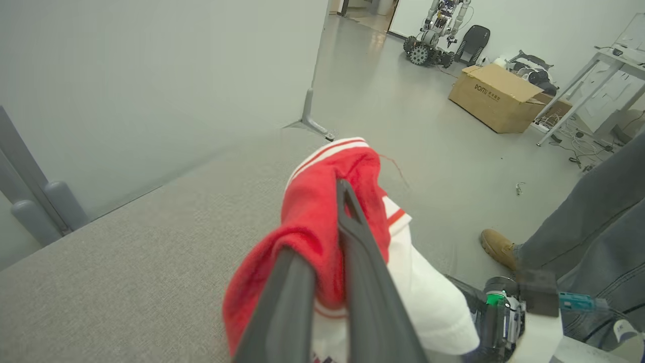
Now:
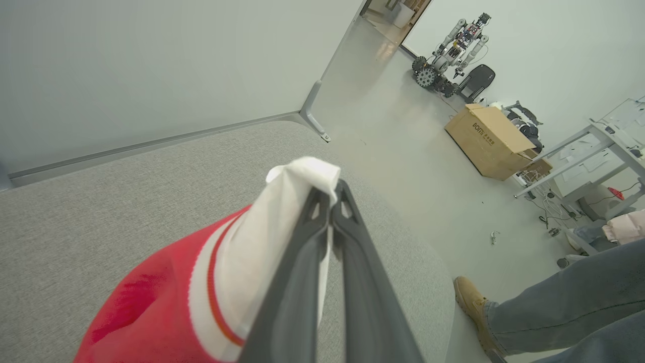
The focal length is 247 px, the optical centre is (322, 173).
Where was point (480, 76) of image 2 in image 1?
[475, 37]
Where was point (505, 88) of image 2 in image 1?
[504, 41]
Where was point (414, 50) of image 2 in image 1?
[403, 32]
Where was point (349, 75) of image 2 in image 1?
[342, 75]
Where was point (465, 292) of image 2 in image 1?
[493, 242]
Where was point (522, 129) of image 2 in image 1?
[530, 76]
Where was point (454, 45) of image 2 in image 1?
[439, 16]
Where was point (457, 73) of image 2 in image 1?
[450, 42]
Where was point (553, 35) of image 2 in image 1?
out of view
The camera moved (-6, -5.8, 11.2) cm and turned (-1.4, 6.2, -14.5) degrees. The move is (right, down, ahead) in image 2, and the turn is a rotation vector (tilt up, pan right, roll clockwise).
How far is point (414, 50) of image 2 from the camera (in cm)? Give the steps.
In image 1: (403, 32)
Lens distortion: small
Without the rotation = (403, 32) rotated by (1.4, -6.2, 14.5) degrees = (408, 50)
Shift in x = 408 - 414 = -6 px, too small to triangulate
Depth by eye: about 366.2 cm
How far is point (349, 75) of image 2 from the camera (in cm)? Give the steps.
In image 1: (342, 75)
Lens distortion: small
Without the rotation = (342, 75) rotated by (1.4, -6.2, 14.5) degrees = (340, 74)
Shift in x = 340 - 349 = -9 px, too small to triangulate
Depth by eye: about 201.6 cm
